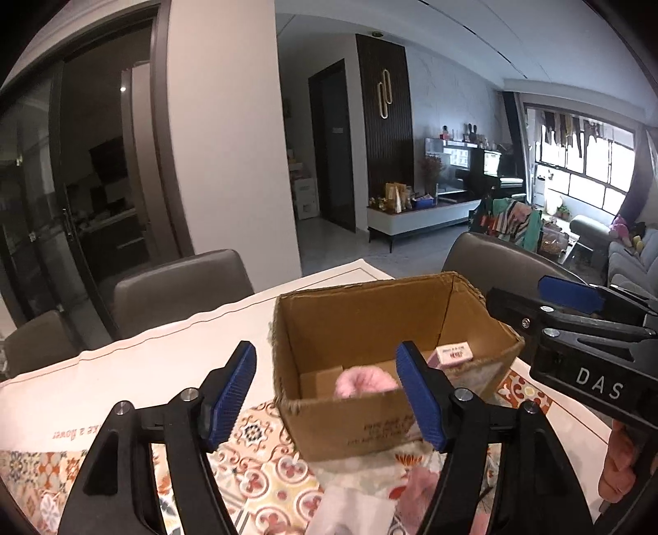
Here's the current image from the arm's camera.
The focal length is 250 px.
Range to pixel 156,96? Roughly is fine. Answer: 30 inches.
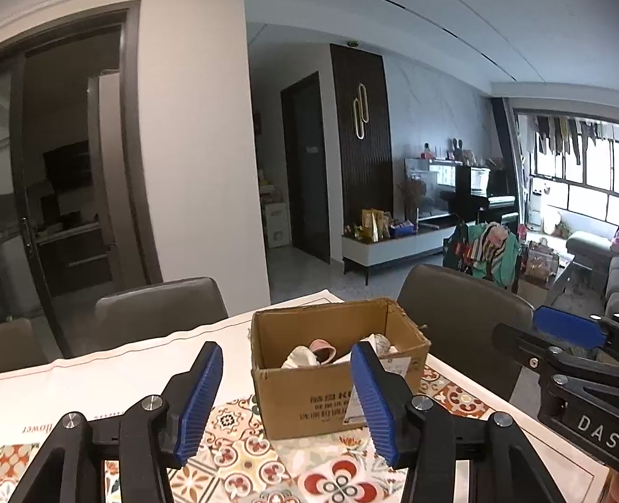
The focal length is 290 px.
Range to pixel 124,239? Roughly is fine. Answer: 53 inches.
